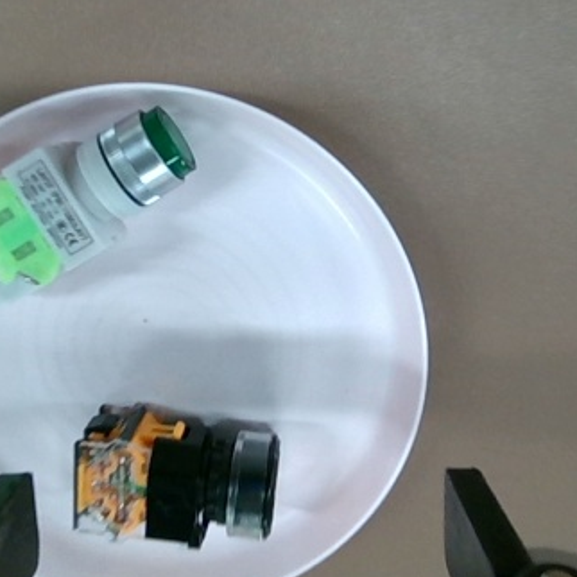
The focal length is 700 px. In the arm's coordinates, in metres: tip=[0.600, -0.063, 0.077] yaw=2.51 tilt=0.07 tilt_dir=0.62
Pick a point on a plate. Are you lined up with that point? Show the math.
Plate: pixel (255, 298)
Spot straight below the gripper: (258, 353)
Offset right in the picture ~ -0.001 m
Offset up in the picture ~ 0.020 m
Picture right, in the arm's axes = (cos(yaw), sin(yaw)) = (cos(2.51), sin(2.51)) = (-0.807, 0.590)
Picture up, in the arm's axes = (-sin(yaw), cos(yaw)) = (-0.590, -0.807)
Move = offset right * picture right + offset up * picture up = -0.001 * (-0.807, 0.590) + 0.020 * (-0.590, -0.807) = (-0.011, -0.017) m
Goal = tip + move = (0.600, -0.063) + (-0.011, -0.017) = (0.589, -0.080) m
Length of the move = sqrt((-0.011)**2 + (-0.017)**2) = 0.02025 m
Lined up (within 0.02 m)? 0.02025 >= 0.02, so no
